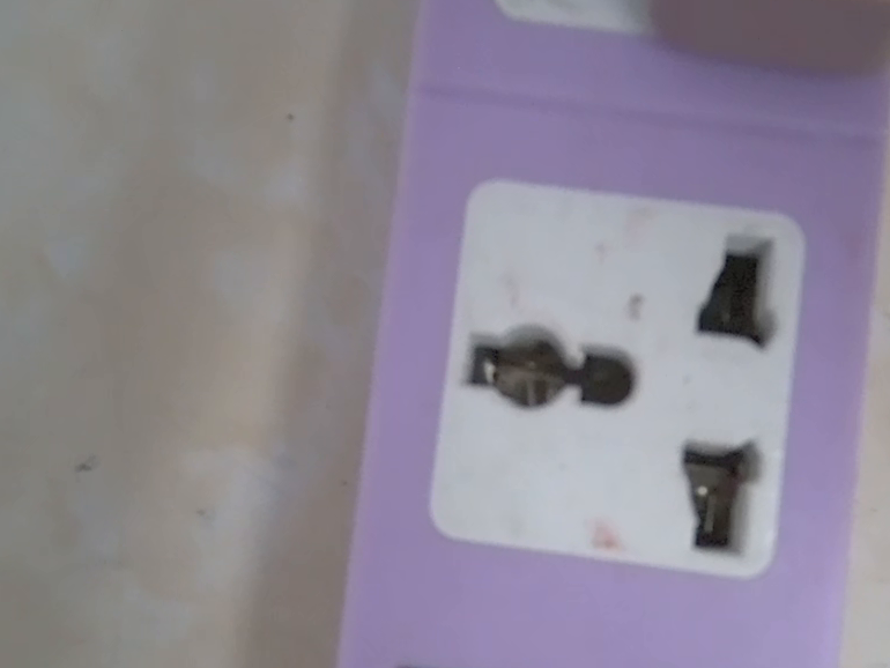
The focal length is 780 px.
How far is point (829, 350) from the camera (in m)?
0.067
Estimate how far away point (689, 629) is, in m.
0.067
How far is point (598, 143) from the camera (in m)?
0.069
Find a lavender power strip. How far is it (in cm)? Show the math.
Pixel: (588, 645)
Edge pixels: (368, 422), (855, 473)
Size in the image = √((855 − 368)² + (473 − 422)²) = 490 px
Actual size ≈ 4.3 cm
Depth = focal length × actual size ÷ size in the image = 780 × 4.3 ÷ 490 = 6.8 cm
